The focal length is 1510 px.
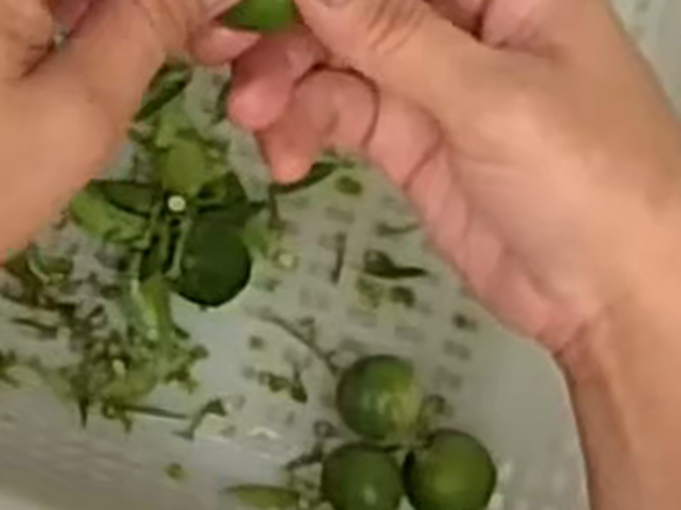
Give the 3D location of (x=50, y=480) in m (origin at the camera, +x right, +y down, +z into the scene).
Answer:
(-0.078, 0.061, 0.403)

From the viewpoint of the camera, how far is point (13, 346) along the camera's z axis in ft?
1.508

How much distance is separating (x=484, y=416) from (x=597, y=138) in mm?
173

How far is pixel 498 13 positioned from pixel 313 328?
164 millimetres

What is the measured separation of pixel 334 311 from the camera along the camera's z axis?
0.487m

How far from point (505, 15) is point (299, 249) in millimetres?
159

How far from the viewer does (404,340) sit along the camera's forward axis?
19.39 inches

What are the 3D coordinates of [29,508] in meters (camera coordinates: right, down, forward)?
(-0.078, 0.064, 0.376)

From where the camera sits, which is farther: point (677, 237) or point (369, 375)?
point (369, 375)

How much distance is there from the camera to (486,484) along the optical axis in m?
0.469

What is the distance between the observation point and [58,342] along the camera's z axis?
46.3 cm

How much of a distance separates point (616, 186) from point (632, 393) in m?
0.052

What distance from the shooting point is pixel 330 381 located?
48.3 cm

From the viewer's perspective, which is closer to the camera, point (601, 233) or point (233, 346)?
point (601, 233)

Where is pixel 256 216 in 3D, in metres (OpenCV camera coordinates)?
(-0.027, -0.012, 0.484)

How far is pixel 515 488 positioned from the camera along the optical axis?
1.564 ft

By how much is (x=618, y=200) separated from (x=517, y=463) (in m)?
0.165

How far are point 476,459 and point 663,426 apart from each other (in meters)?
0.121

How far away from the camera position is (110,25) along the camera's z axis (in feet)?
0.997

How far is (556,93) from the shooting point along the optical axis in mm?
331
